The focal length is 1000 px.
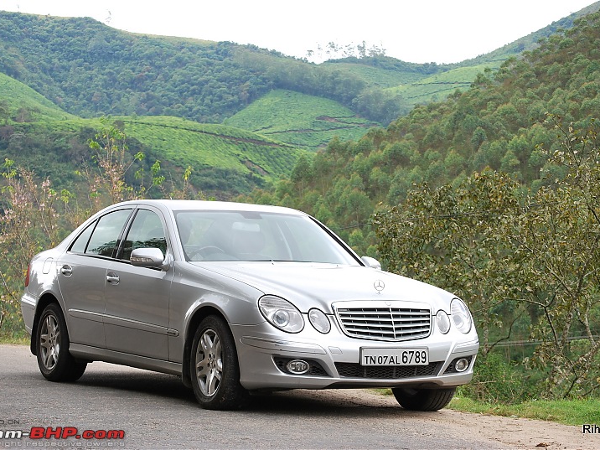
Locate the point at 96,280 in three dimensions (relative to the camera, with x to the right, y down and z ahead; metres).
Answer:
(-1.79, 0.49, 8.81)

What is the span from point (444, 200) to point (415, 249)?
1.16 metres

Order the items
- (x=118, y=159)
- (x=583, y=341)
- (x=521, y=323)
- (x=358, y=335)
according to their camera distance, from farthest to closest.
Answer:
(x=521, y=323) → (x=583, y=341) → (x=118, y=159) → (x=358, y=335)

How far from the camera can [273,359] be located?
6.92m

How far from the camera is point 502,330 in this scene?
50.7 m

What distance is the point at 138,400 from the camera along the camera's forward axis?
7.93m

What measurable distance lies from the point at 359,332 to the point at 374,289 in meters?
0.44

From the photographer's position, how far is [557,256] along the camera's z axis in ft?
53.7

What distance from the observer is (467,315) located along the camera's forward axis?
307 inches

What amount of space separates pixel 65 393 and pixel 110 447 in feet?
9.69

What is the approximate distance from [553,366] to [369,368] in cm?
950

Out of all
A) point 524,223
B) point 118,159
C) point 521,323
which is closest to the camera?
point 524,223

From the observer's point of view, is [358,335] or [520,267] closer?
[358,335]

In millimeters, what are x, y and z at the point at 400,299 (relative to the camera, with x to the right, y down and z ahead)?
(737, 545, 7303)

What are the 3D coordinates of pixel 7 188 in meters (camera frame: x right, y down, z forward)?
(-6.45, -0.81, 22.05)

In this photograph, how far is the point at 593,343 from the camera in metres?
16.4

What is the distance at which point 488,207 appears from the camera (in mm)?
19132

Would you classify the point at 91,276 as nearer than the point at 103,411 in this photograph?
No

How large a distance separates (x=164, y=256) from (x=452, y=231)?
39.6ft

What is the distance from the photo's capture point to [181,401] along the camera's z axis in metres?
7.86

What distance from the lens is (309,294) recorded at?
23.3 feet

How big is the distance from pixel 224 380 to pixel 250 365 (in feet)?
0.84

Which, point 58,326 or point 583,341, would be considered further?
point 583,341
